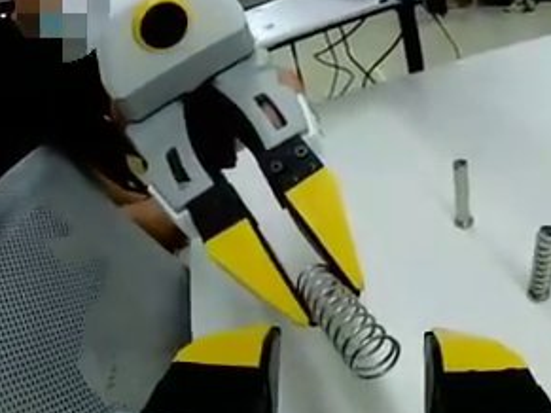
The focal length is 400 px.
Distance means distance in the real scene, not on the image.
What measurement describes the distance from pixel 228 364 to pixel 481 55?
27.22 inches

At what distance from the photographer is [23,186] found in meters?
0.259

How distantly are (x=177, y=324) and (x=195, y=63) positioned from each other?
0.724ft

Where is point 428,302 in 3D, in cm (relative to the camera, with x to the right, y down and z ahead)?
(10.2, 6.7, 25.4)

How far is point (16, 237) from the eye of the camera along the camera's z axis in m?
0.235

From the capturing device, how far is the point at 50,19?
15.9cm

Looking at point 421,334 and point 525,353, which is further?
point 421,334

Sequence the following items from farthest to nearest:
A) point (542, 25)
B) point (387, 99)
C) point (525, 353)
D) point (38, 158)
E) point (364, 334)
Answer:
point (542, 25) → point (387, 99) → point (38, 158) → point (525, 353) → point (364, 334)

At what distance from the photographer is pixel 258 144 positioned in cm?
18.0

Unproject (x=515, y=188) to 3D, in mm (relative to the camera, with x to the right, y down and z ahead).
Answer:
(212, -12, 311)

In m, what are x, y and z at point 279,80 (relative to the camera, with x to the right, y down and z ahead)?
(0.001, -0.062, 0.191)

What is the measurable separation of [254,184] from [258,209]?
0.175 ft

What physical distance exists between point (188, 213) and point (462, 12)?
4740mm

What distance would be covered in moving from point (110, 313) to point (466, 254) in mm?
268

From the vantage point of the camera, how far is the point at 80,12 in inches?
6.44

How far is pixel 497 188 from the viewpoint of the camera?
1.049 feet

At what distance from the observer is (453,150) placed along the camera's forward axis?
393mm

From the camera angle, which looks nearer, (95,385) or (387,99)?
(95,385)

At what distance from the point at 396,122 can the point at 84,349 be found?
0.426 m

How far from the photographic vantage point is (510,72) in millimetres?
508

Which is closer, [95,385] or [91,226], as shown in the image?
[95,385]

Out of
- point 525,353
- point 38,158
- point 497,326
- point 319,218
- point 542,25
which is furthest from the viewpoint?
point 542,25

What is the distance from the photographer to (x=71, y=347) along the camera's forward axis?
22.7 centimetres
